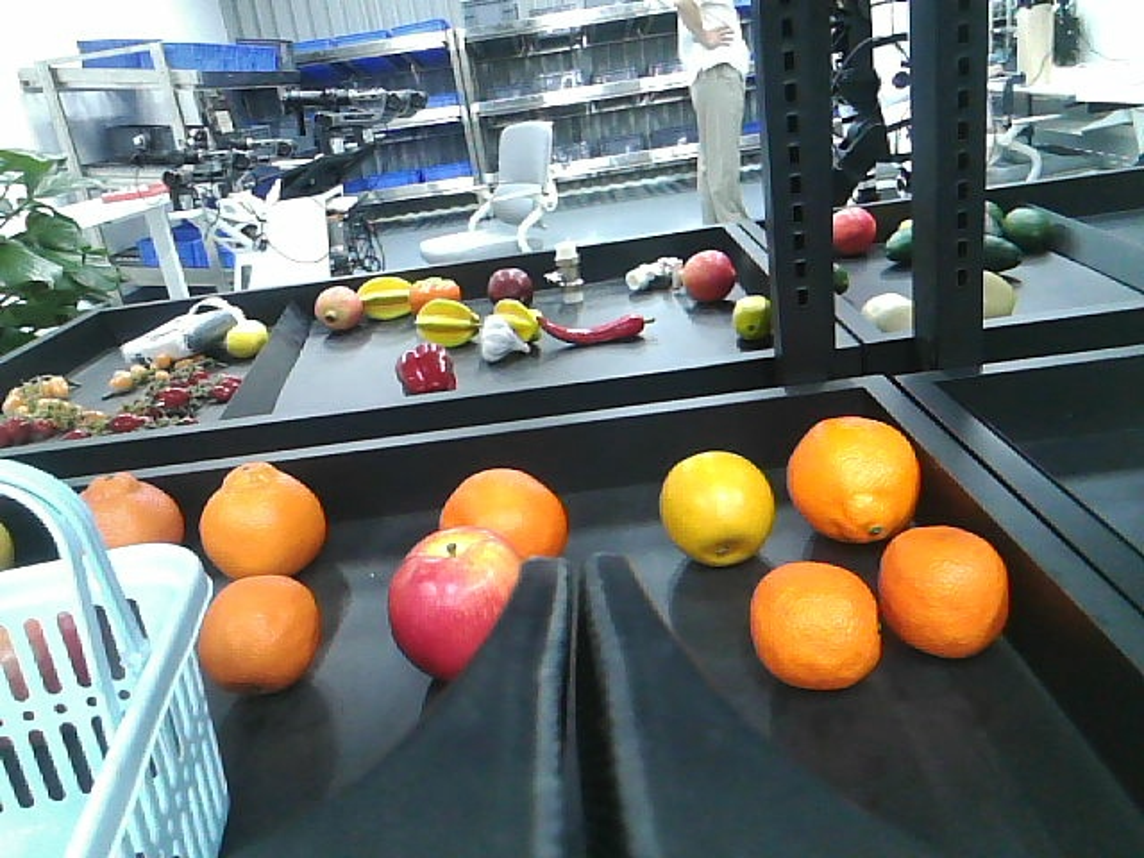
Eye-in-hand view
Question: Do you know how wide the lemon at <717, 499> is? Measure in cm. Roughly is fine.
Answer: Roughly 8 centimetres

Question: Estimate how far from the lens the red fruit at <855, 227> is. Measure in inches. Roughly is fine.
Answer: Roughly 58 inches

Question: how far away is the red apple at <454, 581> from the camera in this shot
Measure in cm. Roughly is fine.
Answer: Roughly 55 centimetres

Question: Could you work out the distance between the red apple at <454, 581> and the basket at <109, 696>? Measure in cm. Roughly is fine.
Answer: Roughly 23 centimetres

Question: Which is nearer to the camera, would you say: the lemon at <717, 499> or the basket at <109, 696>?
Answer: The basket

